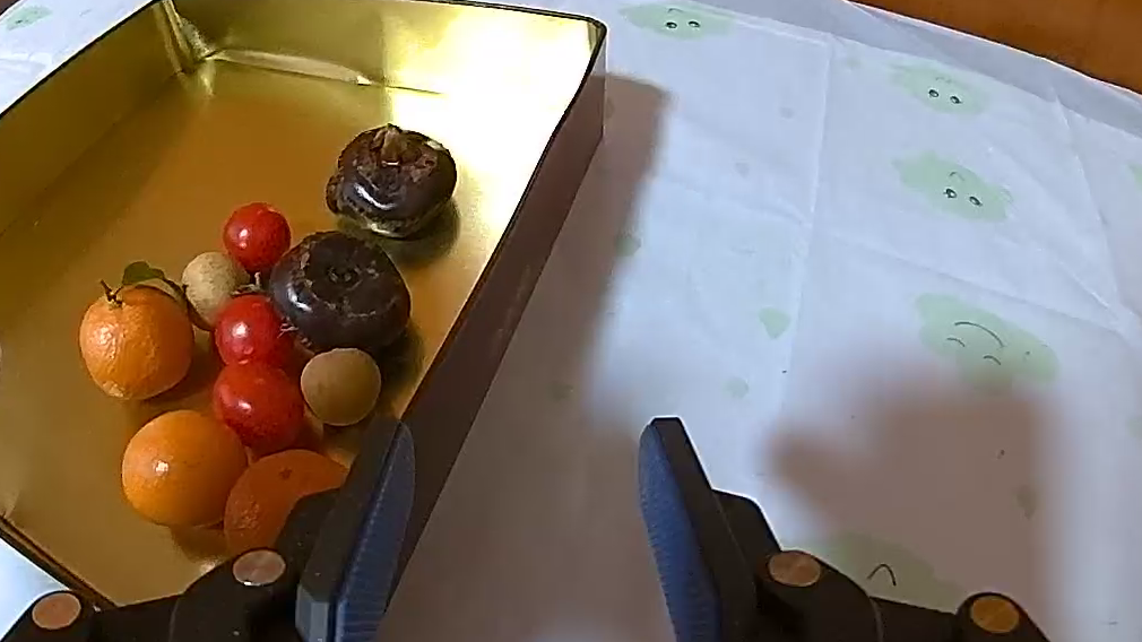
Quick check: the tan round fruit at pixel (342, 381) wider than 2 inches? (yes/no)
No
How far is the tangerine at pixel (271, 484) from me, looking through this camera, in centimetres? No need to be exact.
16 centimetres
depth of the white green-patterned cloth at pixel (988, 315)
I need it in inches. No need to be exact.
10 inches
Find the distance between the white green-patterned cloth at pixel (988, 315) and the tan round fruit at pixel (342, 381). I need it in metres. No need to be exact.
0.25 metres
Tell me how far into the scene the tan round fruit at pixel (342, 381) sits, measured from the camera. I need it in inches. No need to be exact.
8 inches
